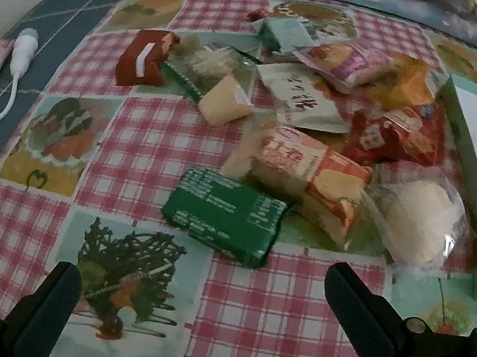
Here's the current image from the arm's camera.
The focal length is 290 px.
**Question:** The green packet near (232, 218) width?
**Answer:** 4.4 cm.

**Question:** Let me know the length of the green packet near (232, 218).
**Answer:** 7.1 cm.

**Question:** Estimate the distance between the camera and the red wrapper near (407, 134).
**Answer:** 15.5 cm.

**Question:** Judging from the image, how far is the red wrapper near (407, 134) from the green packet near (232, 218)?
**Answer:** 13.2 cm.

